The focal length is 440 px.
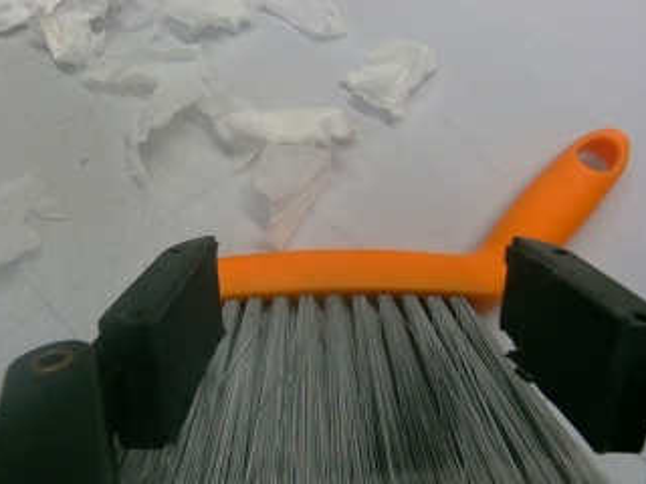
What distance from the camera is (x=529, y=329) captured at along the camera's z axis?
0.09m

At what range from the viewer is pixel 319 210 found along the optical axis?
0.573ft

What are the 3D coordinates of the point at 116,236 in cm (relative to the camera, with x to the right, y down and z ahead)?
(-7.8, -0.2, 16.4)

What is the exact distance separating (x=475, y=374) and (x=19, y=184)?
18.2 centimetres

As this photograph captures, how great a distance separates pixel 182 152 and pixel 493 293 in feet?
0.45

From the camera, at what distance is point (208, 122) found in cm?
19.6

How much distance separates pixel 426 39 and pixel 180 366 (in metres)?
0.23

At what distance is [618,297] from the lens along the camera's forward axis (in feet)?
0.23

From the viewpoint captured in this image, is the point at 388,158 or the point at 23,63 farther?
the point at 23,63

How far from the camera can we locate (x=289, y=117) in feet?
0.62

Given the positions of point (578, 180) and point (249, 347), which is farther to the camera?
point (578, 180)

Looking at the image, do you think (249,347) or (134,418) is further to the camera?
(249,347)

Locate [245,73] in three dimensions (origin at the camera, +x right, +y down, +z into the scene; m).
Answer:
(-0.039, -0.085, 0.219)

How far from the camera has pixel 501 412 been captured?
0.317ft

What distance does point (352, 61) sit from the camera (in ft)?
0.75

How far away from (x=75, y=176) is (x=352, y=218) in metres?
0.12

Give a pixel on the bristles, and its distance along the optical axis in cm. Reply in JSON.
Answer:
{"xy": [350, 384], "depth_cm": 10.1}

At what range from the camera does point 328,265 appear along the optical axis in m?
0.14
